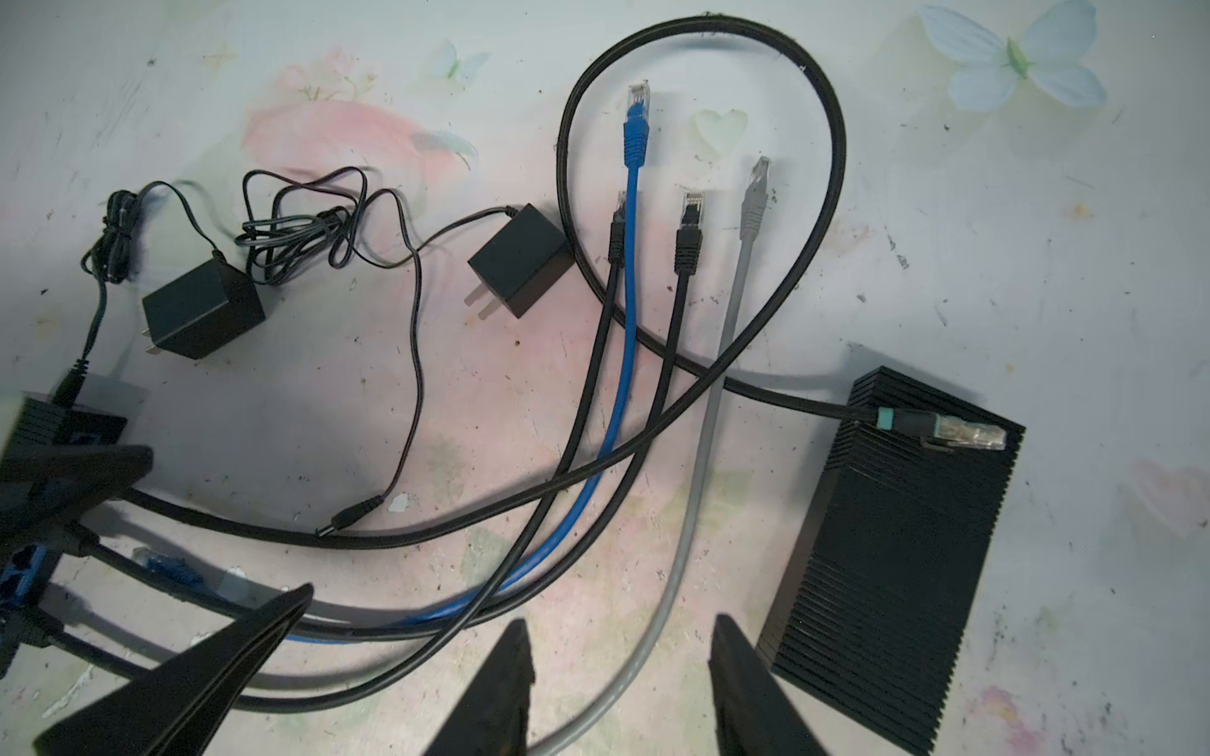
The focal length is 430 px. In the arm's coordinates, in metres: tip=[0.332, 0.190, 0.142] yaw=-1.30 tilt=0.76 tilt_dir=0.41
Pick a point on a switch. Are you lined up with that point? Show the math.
Switch: at (896, 555)
Spot straight below the gripper: (642, 577)
Gap right in the picture ≈ 0.111 m
Gap up in the picture ≈ 0.012 m
Picture right, in the arm's axes = (cos(yaw), sin(yaw)) = (cos(-1.30), sin(-1.30)) = (0.267, -0.964)
Picture up, in the arm's axes = (-sin(yaw), cos(yaw)) = (0.964, 0.267)
Move = gap right * picture right + gap up * picture up = 0.111 * (0.267, -0.964) + 0.012 * (0.964, 0.267) = (0.041, -0.104) m
Goal = tip + move = (0.332, 0.190) + (0.041, -0.104) = (0.373, 0.086) m
Distance to move = sqrt(0.041^2 + (-0.104)^2) = 0.112 m
Lined up (within 0.02 m)? 0.112 >= 0.02, so no
